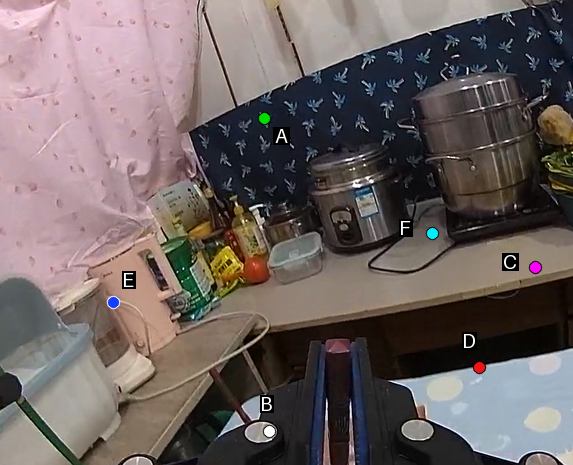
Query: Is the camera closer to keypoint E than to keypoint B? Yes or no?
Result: no
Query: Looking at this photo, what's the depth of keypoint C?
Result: Roughly 65.2 cm.
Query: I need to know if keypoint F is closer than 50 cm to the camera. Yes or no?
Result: no
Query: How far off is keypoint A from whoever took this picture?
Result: I'd estimate 133.6 cm.
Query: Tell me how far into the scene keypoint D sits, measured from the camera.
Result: It's about 51.6 cm away.
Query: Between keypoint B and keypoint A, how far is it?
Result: My estimate is 133.5 cm.
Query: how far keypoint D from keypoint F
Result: Roughly 53.6 cm in a straight line.
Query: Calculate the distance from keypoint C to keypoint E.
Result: Estimated: 87.7 cm.
